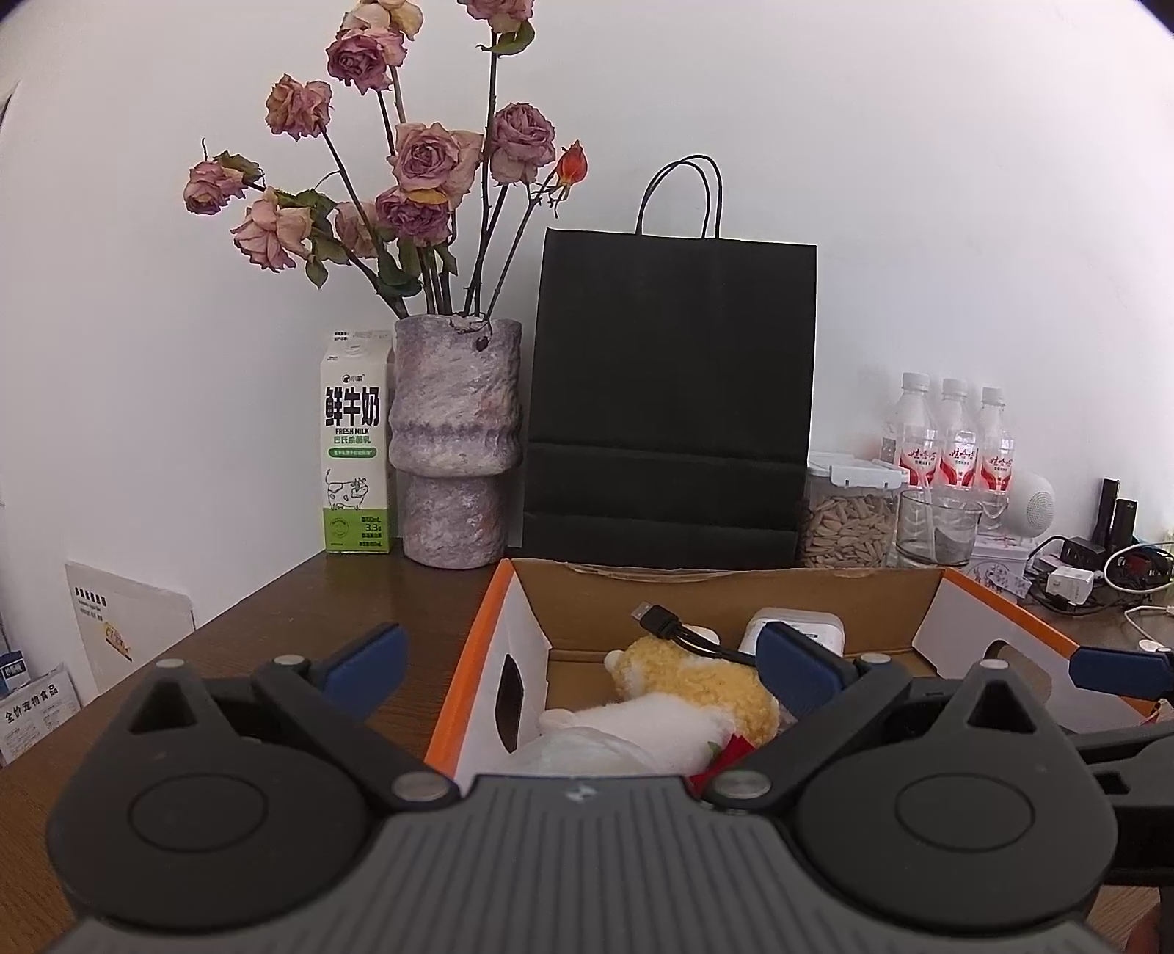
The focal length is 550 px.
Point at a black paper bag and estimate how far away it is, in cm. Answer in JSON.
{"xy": [668, 396], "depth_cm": 47.5}
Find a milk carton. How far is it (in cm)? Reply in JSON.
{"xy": [356, 448], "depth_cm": 52.4}
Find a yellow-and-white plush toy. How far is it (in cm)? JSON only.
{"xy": [698, 690], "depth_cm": 23.0}
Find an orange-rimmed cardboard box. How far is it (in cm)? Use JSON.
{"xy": [484, 638], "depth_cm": 24.3}
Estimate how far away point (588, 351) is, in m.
0.476
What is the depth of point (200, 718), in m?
0.063
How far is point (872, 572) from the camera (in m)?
0.349
